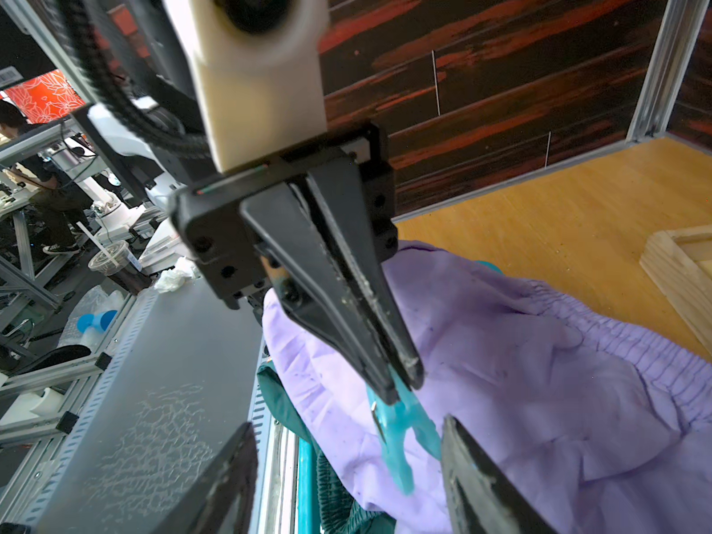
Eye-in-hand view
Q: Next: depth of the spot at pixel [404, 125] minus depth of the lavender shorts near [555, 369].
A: 40.7 centimetres
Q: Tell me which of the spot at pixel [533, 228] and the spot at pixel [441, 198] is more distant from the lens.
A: the spot at pixel [441, 198]
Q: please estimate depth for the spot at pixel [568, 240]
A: 51.0 centimetres
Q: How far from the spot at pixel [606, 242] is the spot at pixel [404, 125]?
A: 40.3 centimetres
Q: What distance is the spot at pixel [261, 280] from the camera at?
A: 14.6 centimetres
